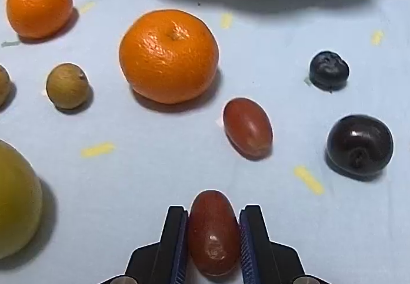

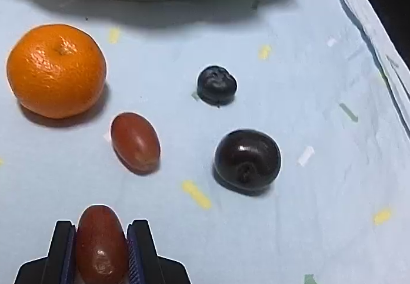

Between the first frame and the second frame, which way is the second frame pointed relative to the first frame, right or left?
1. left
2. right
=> 2
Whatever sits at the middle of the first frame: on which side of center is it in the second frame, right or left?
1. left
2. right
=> 1
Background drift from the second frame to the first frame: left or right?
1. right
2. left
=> 1
